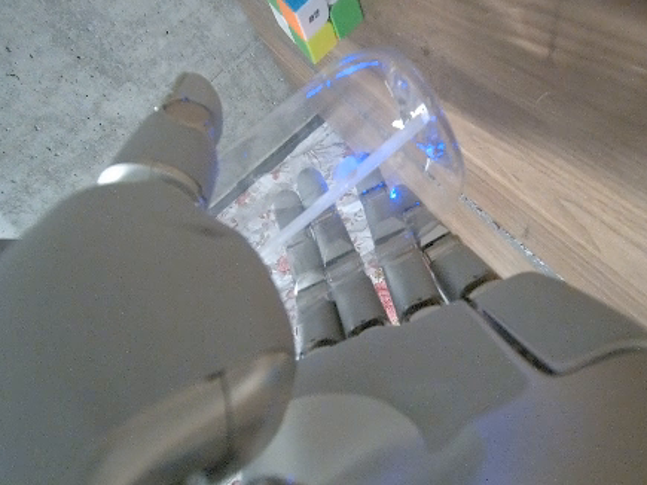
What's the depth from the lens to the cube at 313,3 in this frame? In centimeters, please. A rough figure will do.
approx. 23 centimeters
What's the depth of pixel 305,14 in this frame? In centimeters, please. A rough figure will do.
approx. 23 centimeters
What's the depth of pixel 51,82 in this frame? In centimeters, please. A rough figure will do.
approx. 71 centimeters
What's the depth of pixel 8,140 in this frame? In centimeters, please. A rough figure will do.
approx. 73 centimeters
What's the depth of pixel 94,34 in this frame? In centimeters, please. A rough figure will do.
approx. 69 centimeters
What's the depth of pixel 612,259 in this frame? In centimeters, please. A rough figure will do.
approx. 17 centimeters
